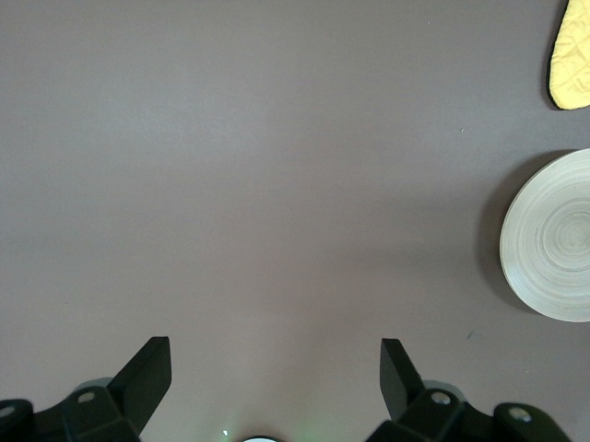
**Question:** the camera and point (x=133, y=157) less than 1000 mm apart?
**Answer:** Yes

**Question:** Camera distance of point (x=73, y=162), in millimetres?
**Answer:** 624 mm

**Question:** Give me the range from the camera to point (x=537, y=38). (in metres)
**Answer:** 0.572 m

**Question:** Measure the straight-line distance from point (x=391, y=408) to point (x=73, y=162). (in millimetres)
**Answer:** 678 mm

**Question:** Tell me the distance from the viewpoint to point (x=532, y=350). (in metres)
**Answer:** 0.676 m

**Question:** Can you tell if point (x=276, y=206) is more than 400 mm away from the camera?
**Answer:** Yes

